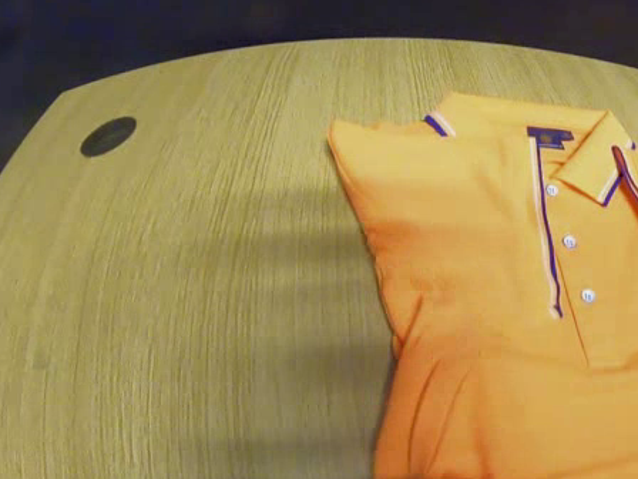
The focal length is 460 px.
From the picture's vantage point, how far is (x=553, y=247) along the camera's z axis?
269 millimetres

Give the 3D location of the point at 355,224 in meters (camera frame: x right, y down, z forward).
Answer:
(0.024, -0.011, 0.304)

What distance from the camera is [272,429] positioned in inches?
8.54

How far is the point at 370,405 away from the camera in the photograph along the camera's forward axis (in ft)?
0.728

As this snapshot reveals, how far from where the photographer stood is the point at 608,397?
0.658ft

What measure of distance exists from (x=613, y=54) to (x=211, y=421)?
0.552 m

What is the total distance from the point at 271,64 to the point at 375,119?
0.558ft

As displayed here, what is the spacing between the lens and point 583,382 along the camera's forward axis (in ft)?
0.685

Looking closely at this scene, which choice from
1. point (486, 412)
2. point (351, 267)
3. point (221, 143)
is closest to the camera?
point (486, 412)

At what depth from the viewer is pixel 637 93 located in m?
0.400

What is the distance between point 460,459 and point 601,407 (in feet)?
0.298

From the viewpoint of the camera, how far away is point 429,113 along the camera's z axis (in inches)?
15.17

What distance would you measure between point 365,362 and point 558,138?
27.1 centimetres

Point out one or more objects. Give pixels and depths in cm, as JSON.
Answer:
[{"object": "wooden tabletop", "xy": [160, 405], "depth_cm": 23.4}]

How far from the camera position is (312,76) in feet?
1.443

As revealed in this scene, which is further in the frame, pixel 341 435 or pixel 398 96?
pixel 398 96

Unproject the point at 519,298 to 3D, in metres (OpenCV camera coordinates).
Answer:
(0.118, 0.038, 0.248)

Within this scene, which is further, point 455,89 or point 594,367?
point 455,89
